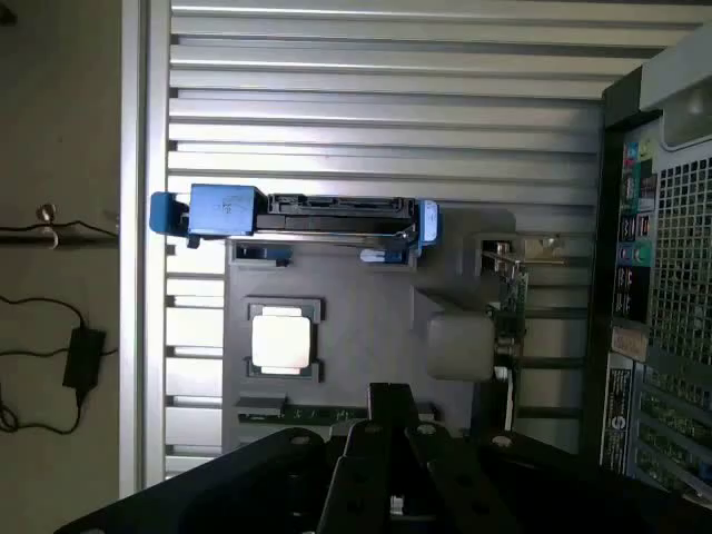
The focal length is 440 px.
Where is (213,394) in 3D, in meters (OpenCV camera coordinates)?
(-0.111, 0.096, 0.343)

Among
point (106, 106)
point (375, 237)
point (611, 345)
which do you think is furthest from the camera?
point (106, 106)

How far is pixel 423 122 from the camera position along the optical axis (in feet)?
1.087

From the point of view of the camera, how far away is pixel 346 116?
333mm

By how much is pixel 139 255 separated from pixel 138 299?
0.114 feet

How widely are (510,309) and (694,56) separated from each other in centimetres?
16.4

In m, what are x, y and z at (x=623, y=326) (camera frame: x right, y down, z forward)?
(0.186, 0.038, 0.300)

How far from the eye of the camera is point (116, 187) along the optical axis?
46.93 inches

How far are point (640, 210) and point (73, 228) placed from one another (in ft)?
4.333

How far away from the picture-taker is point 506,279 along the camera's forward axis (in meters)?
0.265

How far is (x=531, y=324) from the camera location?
336 millimetres

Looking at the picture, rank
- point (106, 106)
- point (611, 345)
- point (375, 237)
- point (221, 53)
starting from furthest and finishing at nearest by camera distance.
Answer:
point (106, 106), point (221, 53), point (611, 345), point (375, 237)

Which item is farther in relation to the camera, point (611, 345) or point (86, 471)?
point (86, 471)

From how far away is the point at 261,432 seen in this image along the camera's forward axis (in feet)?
1.097

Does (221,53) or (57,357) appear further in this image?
(57,357)

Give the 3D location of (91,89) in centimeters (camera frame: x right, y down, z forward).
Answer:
(-72.4, -50.2, 119.1)

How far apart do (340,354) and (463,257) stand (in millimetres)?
117

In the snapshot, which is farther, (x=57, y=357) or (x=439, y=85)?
(x=57, y=357)

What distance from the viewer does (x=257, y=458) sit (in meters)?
0.094

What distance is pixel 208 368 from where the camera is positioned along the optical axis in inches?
13.46

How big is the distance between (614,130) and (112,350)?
1.275 meters

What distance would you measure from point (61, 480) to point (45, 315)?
1.555 ft

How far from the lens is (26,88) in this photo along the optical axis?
47.28 inches
